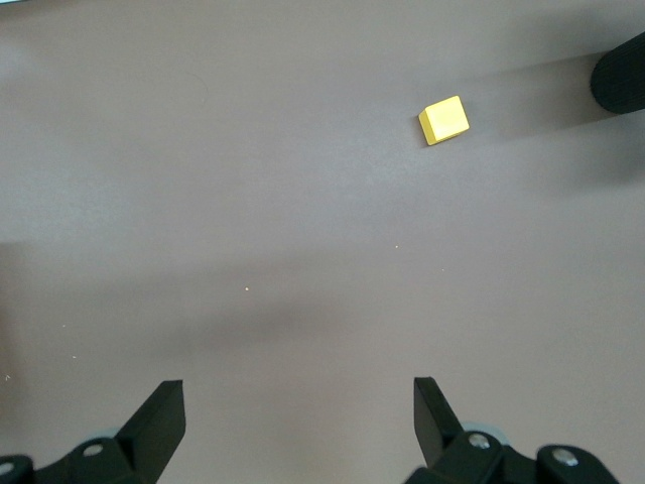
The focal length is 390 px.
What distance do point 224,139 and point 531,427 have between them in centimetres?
67.9

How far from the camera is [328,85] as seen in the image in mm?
587

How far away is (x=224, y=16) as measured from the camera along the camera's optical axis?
0.58 meters

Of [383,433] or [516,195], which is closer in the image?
[516,195]

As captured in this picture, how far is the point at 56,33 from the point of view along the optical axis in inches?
23.19

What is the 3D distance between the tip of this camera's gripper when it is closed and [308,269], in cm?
45.5

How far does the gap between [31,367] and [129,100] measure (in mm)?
473

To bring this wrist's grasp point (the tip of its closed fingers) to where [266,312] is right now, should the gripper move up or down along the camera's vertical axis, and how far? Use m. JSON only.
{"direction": "down", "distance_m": 0.050}

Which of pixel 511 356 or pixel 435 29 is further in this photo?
pixel 511 356

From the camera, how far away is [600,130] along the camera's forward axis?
584 millimetres

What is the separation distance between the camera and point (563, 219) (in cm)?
59.9

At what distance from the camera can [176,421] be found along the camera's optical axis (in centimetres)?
14.6

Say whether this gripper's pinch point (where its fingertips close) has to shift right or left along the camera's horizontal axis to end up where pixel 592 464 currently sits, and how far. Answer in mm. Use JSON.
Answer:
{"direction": "right", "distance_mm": 74}

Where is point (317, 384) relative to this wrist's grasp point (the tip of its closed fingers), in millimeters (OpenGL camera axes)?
(-1, -172, -475)

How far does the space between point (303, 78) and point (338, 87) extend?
0.05 m

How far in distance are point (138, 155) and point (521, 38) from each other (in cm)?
60.7

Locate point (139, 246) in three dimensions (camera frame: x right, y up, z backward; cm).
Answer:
(-29.7, -0.5, -62.2)

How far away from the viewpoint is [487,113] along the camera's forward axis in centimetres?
58.6

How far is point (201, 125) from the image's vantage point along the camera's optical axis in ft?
1.96

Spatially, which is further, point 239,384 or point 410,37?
point 239,384

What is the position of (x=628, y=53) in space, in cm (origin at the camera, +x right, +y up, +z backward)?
(39.3, 24.6, -50.2)

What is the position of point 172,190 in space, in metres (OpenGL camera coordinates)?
(-0.239, 0.084, -0.610)

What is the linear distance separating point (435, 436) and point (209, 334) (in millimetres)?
567

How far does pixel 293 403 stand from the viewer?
2.113 feet

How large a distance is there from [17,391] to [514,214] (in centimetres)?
86.8
